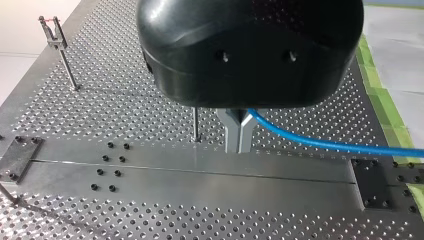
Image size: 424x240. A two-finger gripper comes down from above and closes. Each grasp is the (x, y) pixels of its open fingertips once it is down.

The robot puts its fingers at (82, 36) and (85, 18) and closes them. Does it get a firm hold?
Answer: No

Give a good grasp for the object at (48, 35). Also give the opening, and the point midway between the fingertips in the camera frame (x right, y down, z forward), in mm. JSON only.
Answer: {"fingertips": [[38, 34], [67, 27]], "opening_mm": 53, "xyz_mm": [-308, -183, 584]}

